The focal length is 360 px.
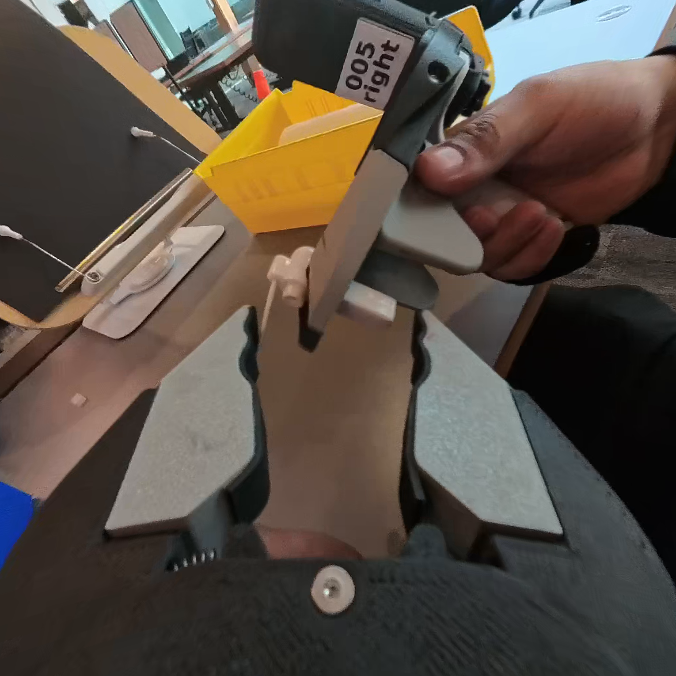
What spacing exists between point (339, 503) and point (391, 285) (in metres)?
0.133

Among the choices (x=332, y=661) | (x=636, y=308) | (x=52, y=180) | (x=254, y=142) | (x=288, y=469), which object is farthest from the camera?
(x=254, y=142)

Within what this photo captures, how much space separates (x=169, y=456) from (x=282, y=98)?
0.584 metres

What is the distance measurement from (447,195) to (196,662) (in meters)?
0.154

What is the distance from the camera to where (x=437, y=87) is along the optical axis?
127 millimetres

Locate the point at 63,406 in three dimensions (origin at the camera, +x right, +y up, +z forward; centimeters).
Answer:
(-32.2, -8.0, 41.6)

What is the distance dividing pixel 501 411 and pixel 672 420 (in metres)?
0.299

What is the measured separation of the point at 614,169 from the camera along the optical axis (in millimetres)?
165

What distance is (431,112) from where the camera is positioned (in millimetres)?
132

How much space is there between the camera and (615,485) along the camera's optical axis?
0.875 ft

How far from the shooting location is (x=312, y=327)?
4.73 inches

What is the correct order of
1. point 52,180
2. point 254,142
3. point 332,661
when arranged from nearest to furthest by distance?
point 332,661, point 52,180, point 254,142

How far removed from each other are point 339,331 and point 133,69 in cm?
44.8

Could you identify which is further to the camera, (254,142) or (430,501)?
(254,142)

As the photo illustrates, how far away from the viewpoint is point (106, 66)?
1.436ft

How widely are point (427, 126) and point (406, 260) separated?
0.058 metres

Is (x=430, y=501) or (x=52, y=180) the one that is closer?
(x=430, y=501)

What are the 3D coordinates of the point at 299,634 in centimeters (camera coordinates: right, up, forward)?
(-0.5, -3.8, 4.5)

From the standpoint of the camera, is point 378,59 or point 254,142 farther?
point 254,142

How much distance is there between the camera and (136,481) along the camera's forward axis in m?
0.068

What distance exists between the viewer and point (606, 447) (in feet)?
0.939

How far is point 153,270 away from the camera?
53.4cm

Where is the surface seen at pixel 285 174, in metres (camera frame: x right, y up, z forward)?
(-0.055, 0.171, 0.375)
